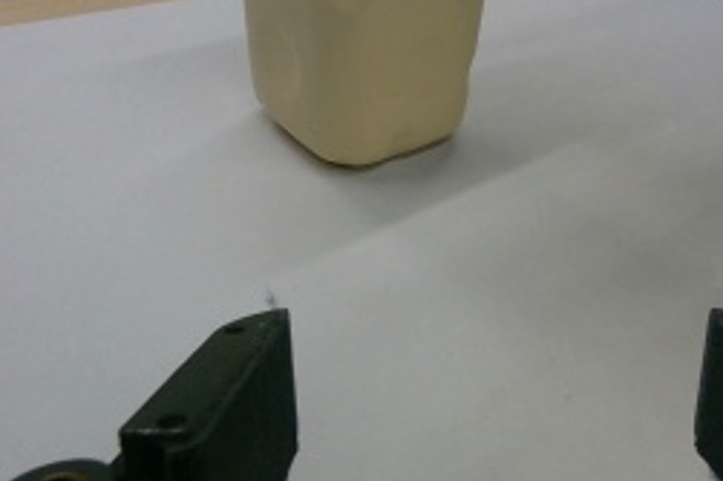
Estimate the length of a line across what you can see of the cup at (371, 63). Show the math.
Physical size ≈ 9.7 cm
Edges: (252, 63), (470, 63)
Apparent size = 470 - 252 = 218 px
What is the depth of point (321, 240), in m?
0.251
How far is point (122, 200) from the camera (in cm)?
25.3
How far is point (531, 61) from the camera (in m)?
0.400
